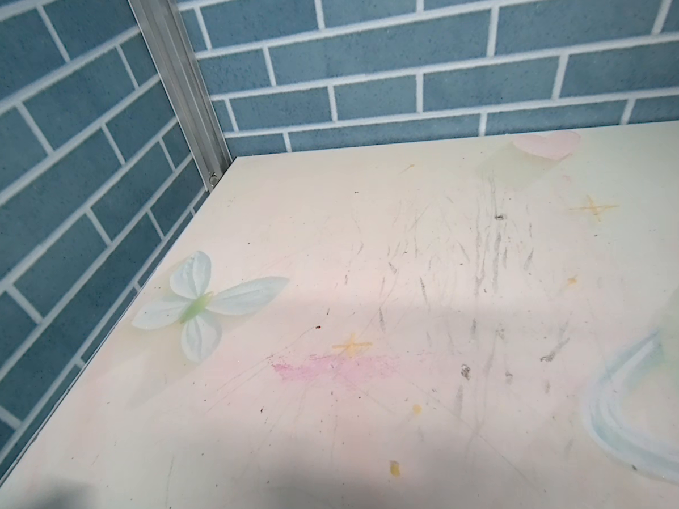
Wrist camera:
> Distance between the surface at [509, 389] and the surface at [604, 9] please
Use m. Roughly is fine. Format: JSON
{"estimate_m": 0.32}
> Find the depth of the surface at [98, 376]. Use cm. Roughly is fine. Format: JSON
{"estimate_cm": 24}
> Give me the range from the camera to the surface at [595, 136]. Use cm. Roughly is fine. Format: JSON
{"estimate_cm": 36}
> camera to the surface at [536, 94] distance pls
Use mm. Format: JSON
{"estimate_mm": 402}
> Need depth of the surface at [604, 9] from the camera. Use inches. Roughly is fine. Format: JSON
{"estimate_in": 14}
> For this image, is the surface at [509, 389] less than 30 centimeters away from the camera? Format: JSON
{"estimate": true}
